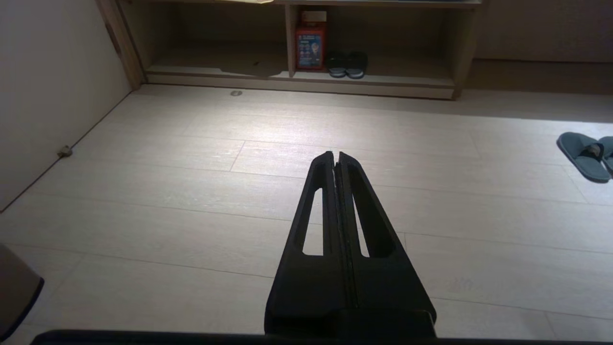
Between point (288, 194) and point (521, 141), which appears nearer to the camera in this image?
point (288, 194)

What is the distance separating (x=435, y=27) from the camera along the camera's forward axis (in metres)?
1.740

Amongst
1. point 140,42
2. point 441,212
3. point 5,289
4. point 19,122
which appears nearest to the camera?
point 5,289

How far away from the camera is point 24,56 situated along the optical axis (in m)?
1.089

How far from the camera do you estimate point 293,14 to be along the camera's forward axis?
1422mm

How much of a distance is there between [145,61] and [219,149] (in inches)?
32.13

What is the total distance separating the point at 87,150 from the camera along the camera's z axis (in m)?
1.262

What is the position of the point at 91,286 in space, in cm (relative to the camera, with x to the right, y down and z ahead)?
(-57.5, 29.7, 81.8)

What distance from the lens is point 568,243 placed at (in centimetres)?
88.9

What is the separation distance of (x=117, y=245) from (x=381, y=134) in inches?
40.54

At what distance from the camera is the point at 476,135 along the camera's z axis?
129.5 cm

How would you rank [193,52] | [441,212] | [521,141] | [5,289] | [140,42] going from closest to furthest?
[5,289] → [441,212] → [521,141] → [140,42] → [193,52]

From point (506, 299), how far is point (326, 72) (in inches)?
48.36

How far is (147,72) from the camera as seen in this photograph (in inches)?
64.77

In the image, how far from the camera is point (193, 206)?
1.021 meters

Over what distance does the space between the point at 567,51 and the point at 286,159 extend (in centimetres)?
177.7

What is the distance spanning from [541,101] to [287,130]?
1.233 metres

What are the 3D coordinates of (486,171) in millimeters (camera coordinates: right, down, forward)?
(652, -14, 1128)

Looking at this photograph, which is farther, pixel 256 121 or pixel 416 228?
pixel 256 121

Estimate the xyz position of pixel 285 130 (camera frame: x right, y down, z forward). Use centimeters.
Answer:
(-9.3, -19.1, 133.5)

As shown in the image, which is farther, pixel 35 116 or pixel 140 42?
pixel 140 42

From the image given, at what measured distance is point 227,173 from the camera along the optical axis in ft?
3.728

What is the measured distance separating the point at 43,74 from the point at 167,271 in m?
0.932
